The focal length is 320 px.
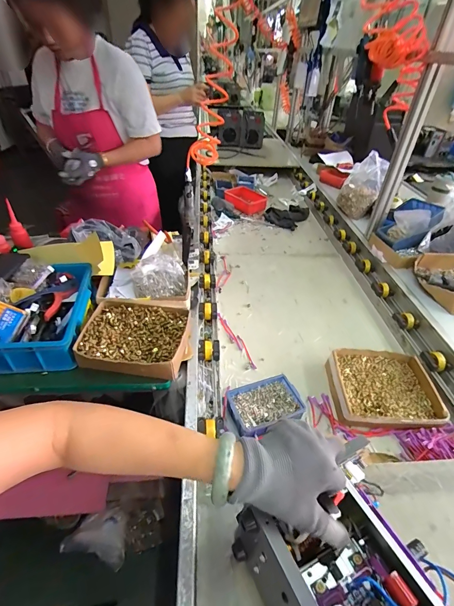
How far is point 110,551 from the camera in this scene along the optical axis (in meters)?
1.00

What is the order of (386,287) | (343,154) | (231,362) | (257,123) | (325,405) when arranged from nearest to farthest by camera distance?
(325,405)
(231,362)
(386,287)
(343,154)
(257,123)

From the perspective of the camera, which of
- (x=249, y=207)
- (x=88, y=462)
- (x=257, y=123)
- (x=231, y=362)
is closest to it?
(x=88, y=462)

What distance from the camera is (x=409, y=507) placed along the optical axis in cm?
48.8

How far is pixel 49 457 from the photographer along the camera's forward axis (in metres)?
0.30

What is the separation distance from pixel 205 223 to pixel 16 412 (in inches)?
43.68

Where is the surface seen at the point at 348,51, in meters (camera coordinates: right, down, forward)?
(0.594, -1.229, 1.542)

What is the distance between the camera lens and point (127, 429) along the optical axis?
13.17 inches

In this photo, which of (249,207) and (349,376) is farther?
(249,207)

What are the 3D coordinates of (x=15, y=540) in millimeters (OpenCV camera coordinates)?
(-629, 704, 937)

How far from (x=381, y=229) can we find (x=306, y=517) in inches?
40.69

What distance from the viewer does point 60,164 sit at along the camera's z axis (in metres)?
1.11

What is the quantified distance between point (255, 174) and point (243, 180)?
125 millimetres

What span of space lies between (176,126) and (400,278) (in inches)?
56.00

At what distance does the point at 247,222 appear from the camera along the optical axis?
4.810 feet

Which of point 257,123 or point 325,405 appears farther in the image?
point 257,123

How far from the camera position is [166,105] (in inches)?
64.14

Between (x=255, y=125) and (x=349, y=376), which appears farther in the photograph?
(x=255, y=125)

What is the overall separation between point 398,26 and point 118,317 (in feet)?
3.37

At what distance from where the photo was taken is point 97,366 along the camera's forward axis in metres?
0.64

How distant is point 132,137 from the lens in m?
1.15

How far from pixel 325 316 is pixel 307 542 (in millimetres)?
656

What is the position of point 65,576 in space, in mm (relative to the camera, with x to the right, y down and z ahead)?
(-476, 806, 929)
